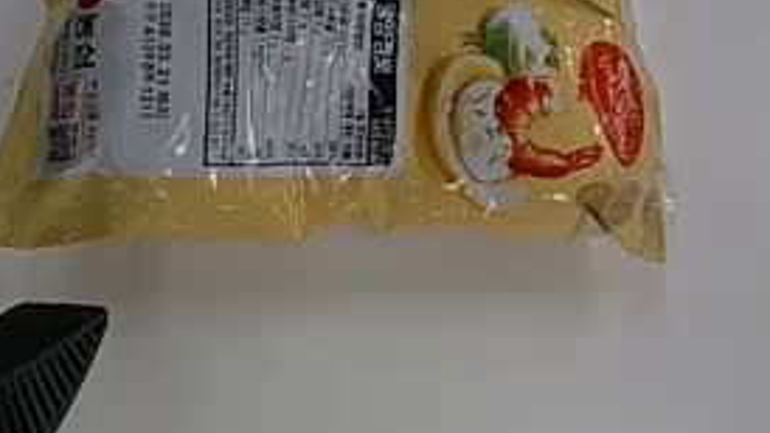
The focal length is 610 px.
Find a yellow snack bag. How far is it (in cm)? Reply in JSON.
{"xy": [341, 54], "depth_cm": 19.5}
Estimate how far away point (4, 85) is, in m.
0.217
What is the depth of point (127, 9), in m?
0.179
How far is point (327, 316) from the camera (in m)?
0.216
